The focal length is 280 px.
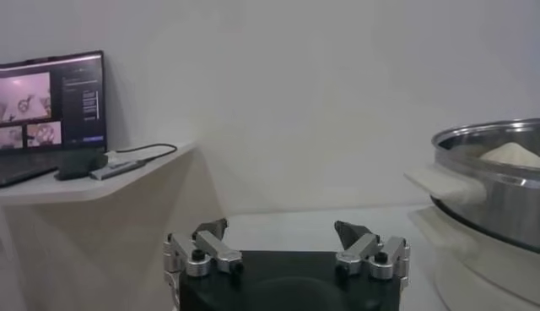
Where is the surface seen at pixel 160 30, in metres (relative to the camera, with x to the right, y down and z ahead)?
(-0.272, -0.311, 0.678)

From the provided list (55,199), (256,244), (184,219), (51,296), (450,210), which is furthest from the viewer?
(51,296)

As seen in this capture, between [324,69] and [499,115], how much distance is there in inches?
15.72

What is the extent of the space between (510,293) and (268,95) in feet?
1.78

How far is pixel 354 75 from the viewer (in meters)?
0.64

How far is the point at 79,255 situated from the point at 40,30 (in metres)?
0.64

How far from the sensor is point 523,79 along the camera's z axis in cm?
58.4

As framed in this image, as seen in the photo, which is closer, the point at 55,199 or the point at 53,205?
the point at 55,199

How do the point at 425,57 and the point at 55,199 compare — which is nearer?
the point at 55,199

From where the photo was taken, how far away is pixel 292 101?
66.4 cm

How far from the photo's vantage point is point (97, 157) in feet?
1.62

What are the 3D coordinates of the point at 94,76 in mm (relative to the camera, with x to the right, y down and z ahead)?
(-457, -207, 712)

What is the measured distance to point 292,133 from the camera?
677 mm

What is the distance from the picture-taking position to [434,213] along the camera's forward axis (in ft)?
1.15

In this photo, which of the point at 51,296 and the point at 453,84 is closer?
the point at 453,84

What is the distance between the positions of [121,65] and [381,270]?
2.543 ft

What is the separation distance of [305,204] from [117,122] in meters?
0.54

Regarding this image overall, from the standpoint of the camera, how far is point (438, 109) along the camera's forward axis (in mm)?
625

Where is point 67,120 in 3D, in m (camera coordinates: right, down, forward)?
(-0.532, -0.094, 0.716)

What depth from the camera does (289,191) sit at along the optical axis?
2.312 ft

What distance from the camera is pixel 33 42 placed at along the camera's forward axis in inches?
28.91

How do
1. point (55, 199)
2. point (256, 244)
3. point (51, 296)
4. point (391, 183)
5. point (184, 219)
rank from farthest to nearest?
point (51, 296) → point (184, 219) → point (391, 183) → point (256, 244) → point (55, 199)

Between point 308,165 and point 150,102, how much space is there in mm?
434
